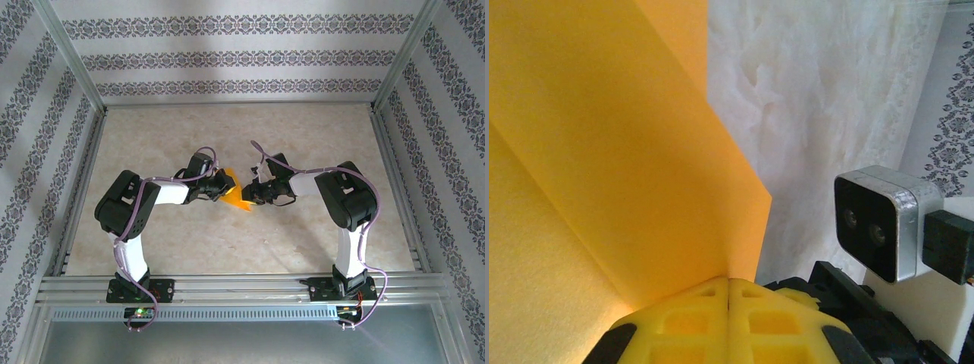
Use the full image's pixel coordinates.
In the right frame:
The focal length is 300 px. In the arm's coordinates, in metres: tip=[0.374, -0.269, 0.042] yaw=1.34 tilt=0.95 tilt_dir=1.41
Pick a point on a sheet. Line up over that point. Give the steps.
Sheet: at (602, 152)
Spot straight below the gripper: (671, 263)
Error right in the picture ≈ -0.025 m
Error up in the picture ≈ 0.050 m
Picture right, in the arm's axes = (cos(yaw), sin(yaw)) = (cos(1.34), sin(1.34)) = (0.229, 0.973)
Picture up, in the arm's axes = (-sin(yaw), cos(yaw)) = (-0.973, 0.229)
Move = error right × picture right + error up × picture up = -0.025 × (0.229, 0.973) + 0.050 × (-0.973, 0.229) = (-0.054, -0.013) m
New position = tip + move = (0.374, -0.269) + (-0.054, -0.013) = (0.320, -0.282) m
Distance to move = √((-0.054)² + (-0.013)²) = 0.056 m
Lined up before moving (within 0.02 m)? 0.056 ≥ 0.02, so no
